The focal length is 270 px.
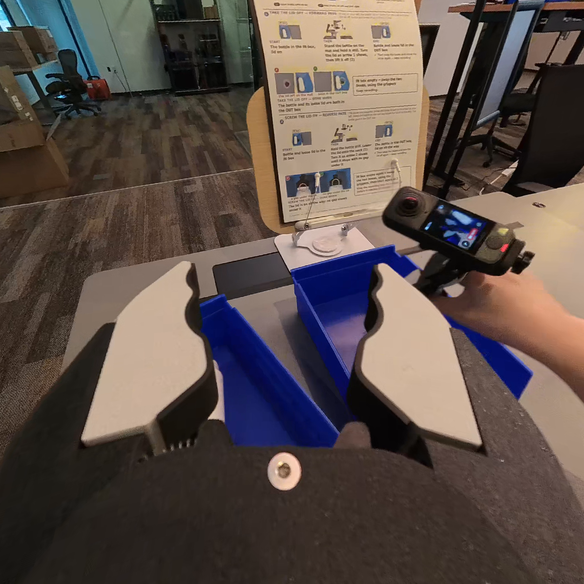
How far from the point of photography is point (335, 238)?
2.282ft

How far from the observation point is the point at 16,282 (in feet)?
5.363

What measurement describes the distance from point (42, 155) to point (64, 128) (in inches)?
94.83

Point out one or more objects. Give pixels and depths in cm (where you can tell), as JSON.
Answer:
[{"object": "grey mat", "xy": [271, 319], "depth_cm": 52.5}, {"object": "grey table", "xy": [562, 220], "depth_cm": 76.9}, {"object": "instruction sheet", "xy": [335, 85], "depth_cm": 43.4}, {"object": "white base plate", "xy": [360, 243]}, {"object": "white bottle", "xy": [220, 403]}]

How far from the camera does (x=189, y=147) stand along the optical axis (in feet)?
10.767

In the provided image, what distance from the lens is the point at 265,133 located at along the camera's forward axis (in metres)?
0.431

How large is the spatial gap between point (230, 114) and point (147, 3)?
2.807m

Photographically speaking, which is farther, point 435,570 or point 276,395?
point 276,395

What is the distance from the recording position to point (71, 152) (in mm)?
3224

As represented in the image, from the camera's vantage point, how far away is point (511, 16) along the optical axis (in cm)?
69.4

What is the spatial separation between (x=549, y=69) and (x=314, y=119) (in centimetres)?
125.5

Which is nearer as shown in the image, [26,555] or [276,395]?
[26,555]

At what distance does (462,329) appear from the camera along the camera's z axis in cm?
41.8

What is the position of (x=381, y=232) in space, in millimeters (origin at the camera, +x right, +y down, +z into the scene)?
(237, -163, 728)

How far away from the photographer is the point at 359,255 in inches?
19.97

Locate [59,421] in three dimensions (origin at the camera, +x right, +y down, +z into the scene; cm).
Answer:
(-5.1, 2.8, 6.1)

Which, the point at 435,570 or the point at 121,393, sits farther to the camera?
the point at 121,393

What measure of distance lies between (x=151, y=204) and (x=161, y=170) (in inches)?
29.97
